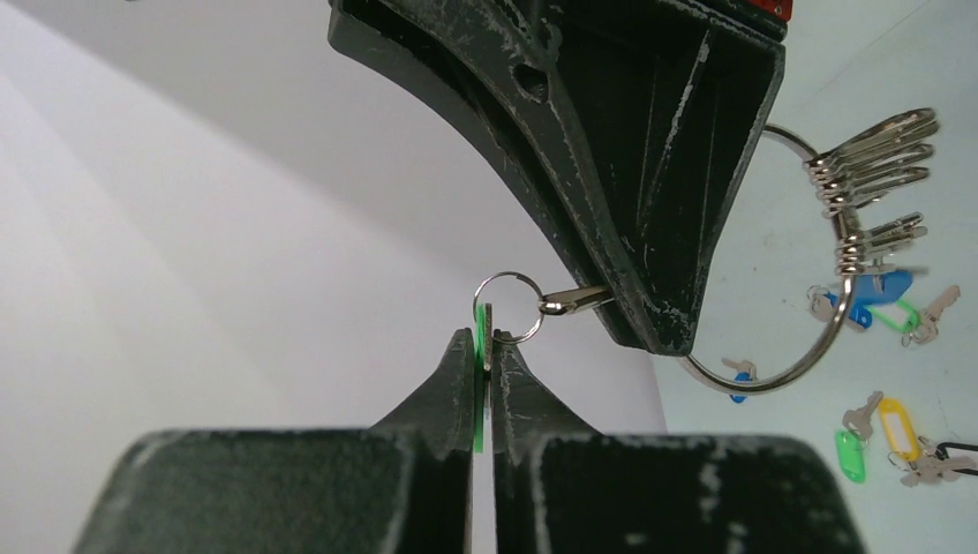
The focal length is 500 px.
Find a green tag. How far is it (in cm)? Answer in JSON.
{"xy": [847, 441], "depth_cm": 44.6}
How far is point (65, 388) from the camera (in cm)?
58.9
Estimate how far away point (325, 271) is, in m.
0.677
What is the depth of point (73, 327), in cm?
60.1
